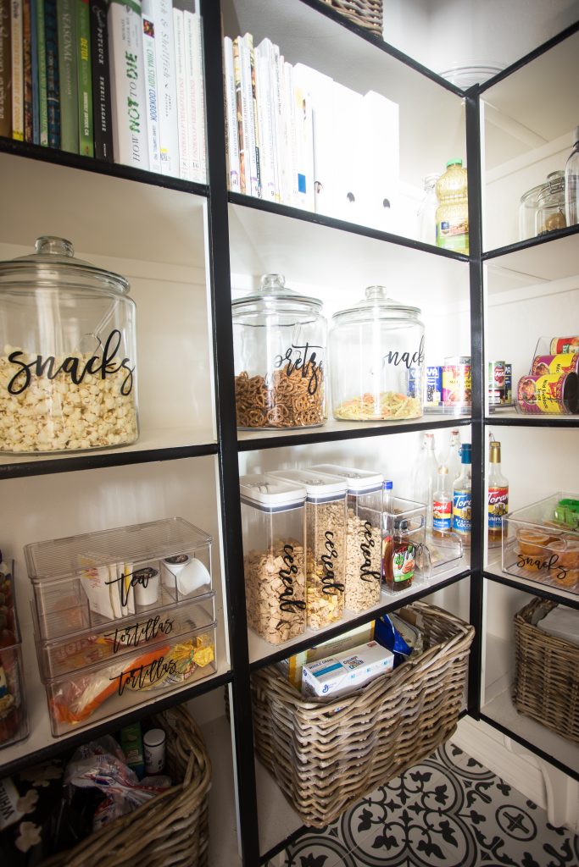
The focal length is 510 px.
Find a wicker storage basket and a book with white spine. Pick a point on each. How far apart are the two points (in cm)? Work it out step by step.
Wicker storage basket: pixel (363, 723), depth ≈ 86.3 cm
Book with white spine: pixel (265, 120), depth ≈ 80.5 cm
Gap across the image ≈ 99.6 cm
Depth gap = 86.3 - 80.5 = 5.8 cm
Straight-line distance = √(gap across the image² + depth gap²) = √(99.6² + 5.8²) = 99.8 cm
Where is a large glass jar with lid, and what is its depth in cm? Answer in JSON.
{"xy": [279, 357], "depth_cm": 89.2}
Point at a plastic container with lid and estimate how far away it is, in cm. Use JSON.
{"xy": [275, 555], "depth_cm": 85.2}
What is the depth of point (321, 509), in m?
0.901
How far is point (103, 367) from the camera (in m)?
0.697
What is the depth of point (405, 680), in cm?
93.3
